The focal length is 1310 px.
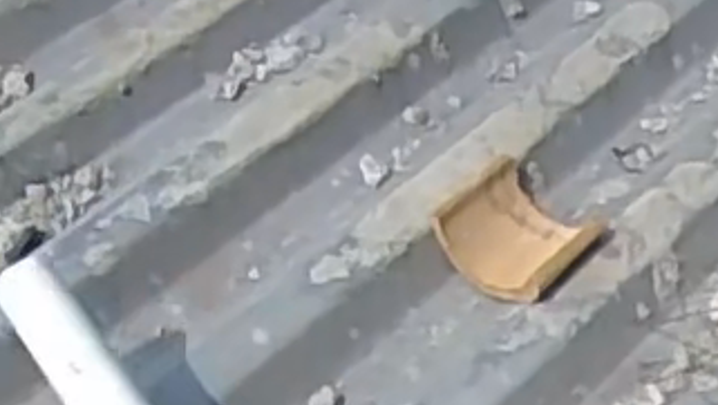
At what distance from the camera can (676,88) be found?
694 mm

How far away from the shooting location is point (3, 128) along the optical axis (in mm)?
622

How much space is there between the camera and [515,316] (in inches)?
22.79

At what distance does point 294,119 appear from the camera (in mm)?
629

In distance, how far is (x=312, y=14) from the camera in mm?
714

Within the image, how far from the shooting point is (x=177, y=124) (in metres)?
0.65

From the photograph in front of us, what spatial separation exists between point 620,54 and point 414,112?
11.2 cm

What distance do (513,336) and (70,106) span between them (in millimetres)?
239

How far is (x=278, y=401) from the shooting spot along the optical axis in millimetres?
560

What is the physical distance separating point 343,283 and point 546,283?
3.52 inches

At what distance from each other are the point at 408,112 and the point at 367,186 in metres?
0.05

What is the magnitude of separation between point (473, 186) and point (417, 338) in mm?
76

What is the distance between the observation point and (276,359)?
56.1 centimetres

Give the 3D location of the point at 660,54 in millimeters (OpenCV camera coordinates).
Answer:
(159, -78, 696)

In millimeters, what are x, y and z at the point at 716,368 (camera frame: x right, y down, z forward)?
(154, 71, 574)

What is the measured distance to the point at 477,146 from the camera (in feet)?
2.09

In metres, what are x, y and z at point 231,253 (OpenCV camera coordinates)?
(-0.059, 0.024, 0.606)
